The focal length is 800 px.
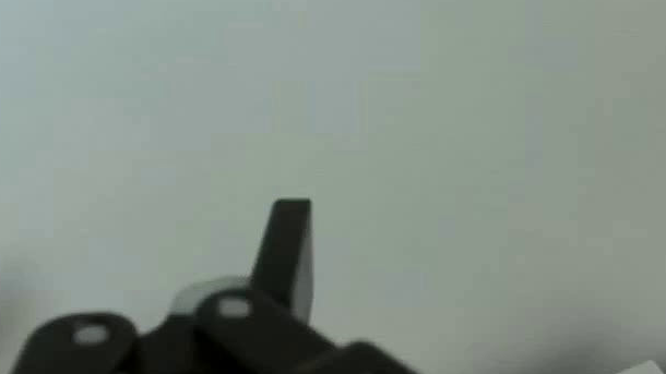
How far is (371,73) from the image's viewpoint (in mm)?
181

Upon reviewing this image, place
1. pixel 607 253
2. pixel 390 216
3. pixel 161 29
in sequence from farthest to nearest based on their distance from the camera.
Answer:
pixel 607 253 → pixel 390 216 → pixel 161 29

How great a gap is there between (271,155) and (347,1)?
4.1 centimetres

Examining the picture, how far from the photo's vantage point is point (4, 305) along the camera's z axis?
0.19m

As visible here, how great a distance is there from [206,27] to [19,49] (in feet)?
0.12

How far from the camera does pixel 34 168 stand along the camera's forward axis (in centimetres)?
17.2

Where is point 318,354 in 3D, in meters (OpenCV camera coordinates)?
(-0.002, 0.021, 0.100)

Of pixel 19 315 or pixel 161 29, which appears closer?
pixel 161 29

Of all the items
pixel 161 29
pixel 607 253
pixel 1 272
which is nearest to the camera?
pixel 161 29

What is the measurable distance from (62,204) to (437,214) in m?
0.09

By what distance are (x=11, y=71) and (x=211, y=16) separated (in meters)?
0.04

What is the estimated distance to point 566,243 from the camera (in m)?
0.24

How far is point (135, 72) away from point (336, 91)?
0.04m

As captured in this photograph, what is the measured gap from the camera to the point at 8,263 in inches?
7.29

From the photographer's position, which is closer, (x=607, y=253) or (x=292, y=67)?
(x=292, y=67)

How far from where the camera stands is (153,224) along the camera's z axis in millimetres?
190

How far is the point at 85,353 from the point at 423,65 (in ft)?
0.35

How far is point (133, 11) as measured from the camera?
0.16 meters

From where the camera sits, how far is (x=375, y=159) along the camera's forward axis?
197 millimetres

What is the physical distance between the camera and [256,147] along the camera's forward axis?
0.18 metres

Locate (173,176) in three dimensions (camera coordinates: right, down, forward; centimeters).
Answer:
(-3.6, -0.3, 18.3)

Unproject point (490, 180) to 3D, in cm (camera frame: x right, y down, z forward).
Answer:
(4.2, -0.2, 21.3)
